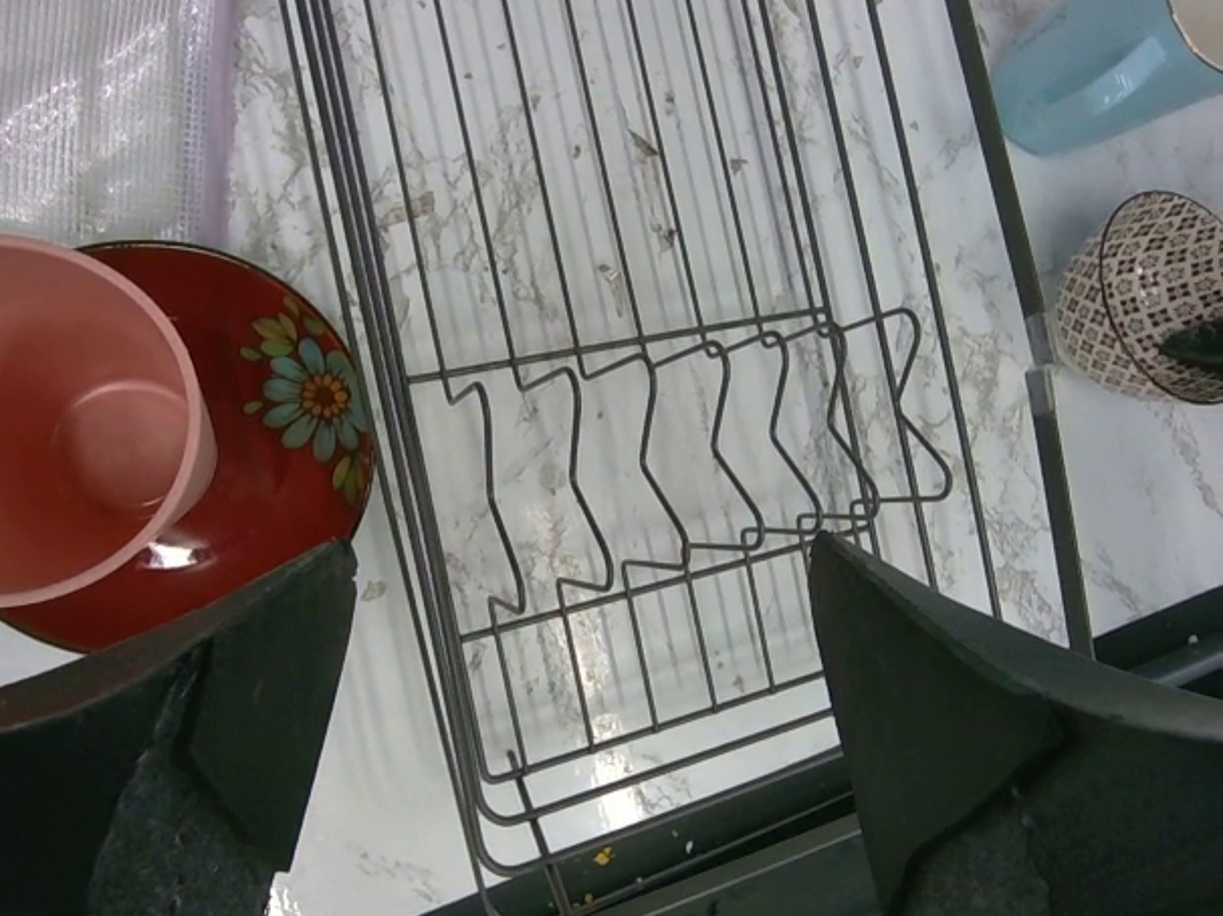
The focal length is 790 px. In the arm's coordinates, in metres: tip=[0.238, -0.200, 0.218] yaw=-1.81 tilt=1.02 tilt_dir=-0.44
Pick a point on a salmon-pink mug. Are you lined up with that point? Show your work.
Salmon-pink mug: at (73, 438)
Where the gripper would land, going straight down: (438, 555)
Error right in the image ≈ -0.139 m
Error up in the image ≈ 0.044 m
Image right, in the arm's axes = (cos(yaw), sin(yaw)) = (cos(-1.81), sin(-1.81)) = (-0.237, -0.972)
Image up, in the arm's axes = (-sin(yaw), cos(yaw)) = (0.972, -0.237)
Move = error right · image right + error up · image up = -0.139 · (-0.237, -0.972) + 0.044 · (0.972, -0.237) = (0.076, 0.125) m
Goal = tip + move = (0.238, -0.200) + (0.076, 0.125) = (0.314, -0.075) m
Distance to move = √(0.076² + 0.125²) = 0.146 m
Lined up (within 0.02 m)? 0.146 ≥ 0.02, so no
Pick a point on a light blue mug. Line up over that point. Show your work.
Light blue mug: at (1127, 53)
Where the gripper would land, going straight down: (438, 555)
Error right in the image ≈ 0.300 m
Error up in the image ≈ 0.231 m
Image right, in the arm's axes = (cos(yaw), sin(yaw)) = (cos(-1.81), sin(-1.81)) = (-0.237, -0.972)
Image up, in the arm's axes = (-sin(yaw), cos(yaw)) = (0.972, -0.237)
Move = error right · image right + error up · image up = 0.300 · (-0.237, -0.972) + 0.231 · (0.972, -0.237) = (0.153, -0.346) m
Goal = tip + move = (0.238, -0.200) + (0.153, -0.346) = (0.391, -0.546) m
Distance to move = √(0.153² + (-0.346)²) = 0.378 m
Lined up already (within 0.02 m)? 0.378 ≥ 0.02, so no
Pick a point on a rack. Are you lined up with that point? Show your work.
Rack: at (642, 237)
Where the gripper would land, going straight down: (438, 555)
Error right in the image ≈ 0.095 m
Error up in the image ≈ 0.153 m
Image right, in the arm's axes = (cos(yaw), sin(yaw)) = (cos(-1.81), sin(-1.81)) = (-0.237, -0.972)
Image up, in the arm's axes = (-sin(yaw), cos(yaw)) = (0.972, -0.237)
Move = error right · image right + error up · image up = 0.095 · (-0.237, -0.972) + 0.153 · (0.972, -0.237) = (0.126, -0.129) m
Goal = tip + move = (0.238, -0.200) + (0.126, -0.129) = (0.364, -0.329) m
Distance to move = √(0.126² + (-0.129)²) = 0.180 m
Lined up (within 0.02 m)? 0.180 ≥ 0.02, so no
